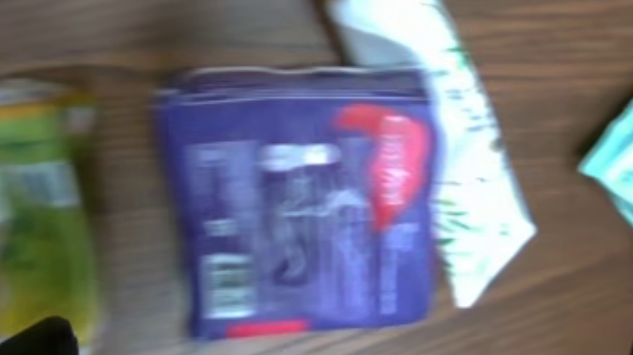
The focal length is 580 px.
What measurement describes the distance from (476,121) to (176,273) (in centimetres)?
17.8

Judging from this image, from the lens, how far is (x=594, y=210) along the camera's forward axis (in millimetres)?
362

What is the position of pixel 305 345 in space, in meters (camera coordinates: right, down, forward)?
(-0.006, 0.098, 0.350)

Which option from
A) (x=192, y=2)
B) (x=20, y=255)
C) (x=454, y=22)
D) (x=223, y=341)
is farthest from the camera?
(x=223, y=341)

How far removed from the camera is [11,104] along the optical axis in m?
0.23

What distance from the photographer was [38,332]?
9.0 cm

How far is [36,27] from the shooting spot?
0.916 feet

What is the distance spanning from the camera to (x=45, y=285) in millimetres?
262

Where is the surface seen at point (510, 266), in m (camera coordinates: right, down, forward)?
(0.121, 0.055, 0.361)

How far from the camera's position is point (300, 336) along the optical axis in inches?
13.67

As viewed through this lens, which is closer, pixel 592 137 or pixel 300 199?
pixel 300 199

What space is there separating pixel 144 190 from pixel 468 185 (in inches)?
6.60

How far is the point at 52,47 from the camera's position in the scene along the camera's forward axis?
11.14 inches

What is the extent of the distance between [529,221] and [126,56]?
24.9cm

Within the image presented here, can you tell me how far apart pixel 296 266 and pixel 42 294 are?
0.366ft

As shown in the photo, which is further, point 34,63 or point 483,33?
point 483,33

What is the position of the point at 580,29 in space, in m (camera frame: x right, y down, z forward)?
(0.155, -0.087, 0.329)

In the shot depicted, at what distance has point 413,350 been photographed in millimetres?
364

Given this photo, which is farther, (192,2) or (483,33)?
(483,33)

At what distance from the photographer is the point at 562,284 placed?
0.37m

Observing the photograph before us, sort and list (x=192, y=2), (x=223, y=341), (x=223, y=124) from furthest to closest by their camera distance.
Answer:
(x=223, y=341) → (x=192, y=2) → (x=223, y=124)

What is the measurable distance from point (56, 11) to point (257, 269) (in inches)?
6.13

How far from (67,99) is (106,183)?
0.214ft
